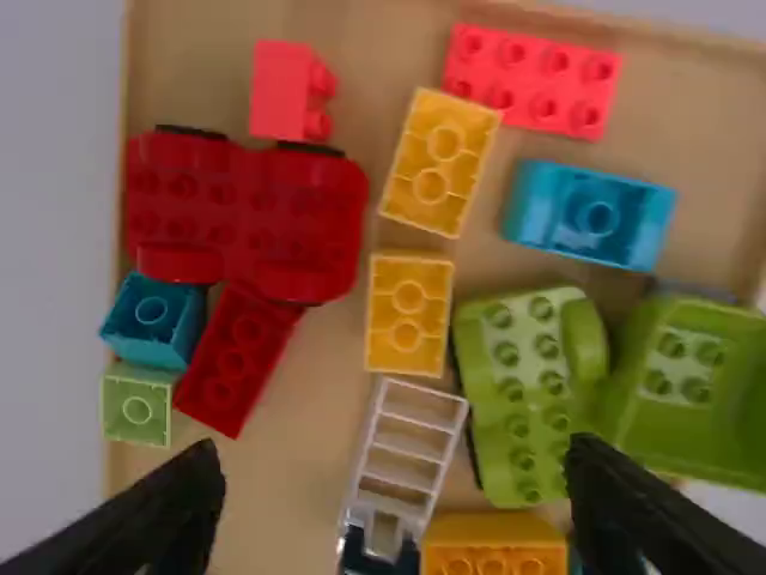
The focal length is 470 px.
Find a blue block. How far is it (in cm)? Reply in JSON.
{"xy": [583, 215], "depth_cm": 17.5}
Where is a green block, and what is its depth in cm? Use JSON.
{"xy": [530, 350], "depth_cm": 18.9}
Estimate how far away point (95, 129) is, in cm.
20.8
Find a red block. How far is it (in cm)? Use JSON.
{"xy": [552, 86], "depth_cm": 17.7}
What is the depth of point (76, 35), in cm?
19.9
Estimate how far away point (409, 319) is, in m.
0.188
